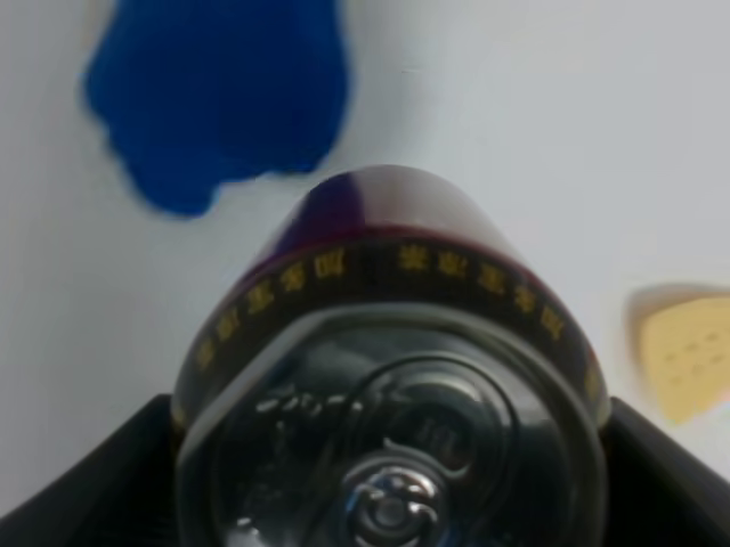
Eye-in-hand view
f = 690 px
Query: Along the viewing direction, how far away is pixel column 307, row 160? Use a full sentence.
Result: Seen from the camera, pixel column 307, row 160 lies at a depth of 26.4 cm.
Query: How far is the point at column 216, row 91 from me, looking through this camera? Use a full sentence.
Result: In this image, the depth of the point at column 216, row 91 is roughly 24.9 cm.
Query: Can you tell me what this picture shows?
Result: A close-up of a metal drink can with Chinese characters around its rim, with a blue item and a yellow piece on a pale surface behind it.
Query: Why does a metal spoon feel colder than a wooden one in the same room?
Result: Metal conducts heat away from your hand faster than wood does.
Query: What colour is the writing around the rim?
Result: Yellow or gold
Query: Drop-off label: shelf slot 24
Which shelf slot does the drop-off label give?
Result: The label gives shelf slot 24.
